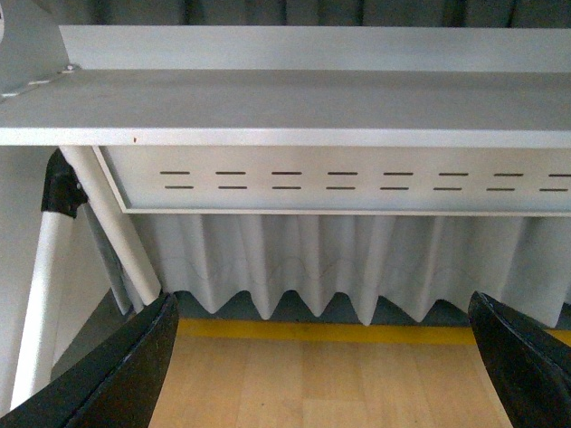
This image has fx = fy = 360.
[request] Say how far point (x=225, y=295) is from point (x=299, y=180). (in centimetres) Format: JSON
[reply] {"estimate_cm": 35.9}
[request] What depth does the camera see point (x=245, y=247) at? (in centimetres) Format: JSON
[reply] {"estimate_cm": 72.2}
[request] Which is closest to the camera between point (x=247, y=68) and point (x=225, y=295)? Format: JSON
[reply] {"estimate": "point (x=247, y=68)"}
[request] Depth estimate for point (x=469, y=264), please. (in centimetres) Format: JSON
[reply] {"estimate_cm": 73.4}
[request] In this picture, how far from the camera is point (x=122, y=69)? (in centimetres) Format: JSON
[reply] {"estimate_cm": 49.3}
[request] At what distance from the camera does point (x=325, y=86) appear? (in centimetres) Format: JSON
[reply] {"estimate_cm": 47.6}
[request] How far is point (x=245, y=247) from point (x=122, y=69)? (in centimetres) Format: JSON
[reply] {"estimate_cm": 37.8}
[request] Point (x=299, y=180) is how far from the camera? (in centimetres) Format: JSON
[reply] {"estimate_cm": 58.6}
